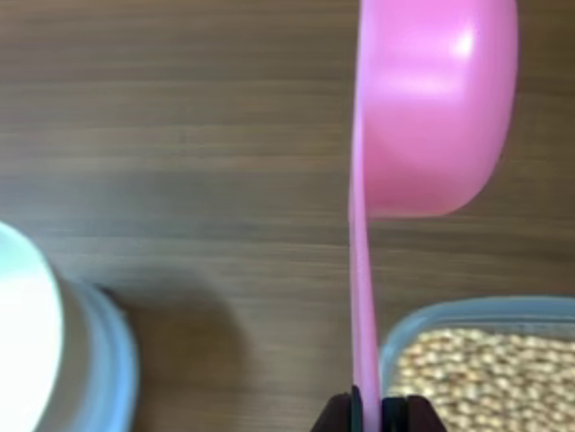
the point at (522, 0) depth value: 45 cm
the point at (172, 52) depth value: 52 cm
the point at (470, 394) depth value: 30 cm
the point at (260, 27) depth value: 51 cm
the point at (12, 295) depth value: 42 cm
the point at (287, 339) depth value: 41 cm
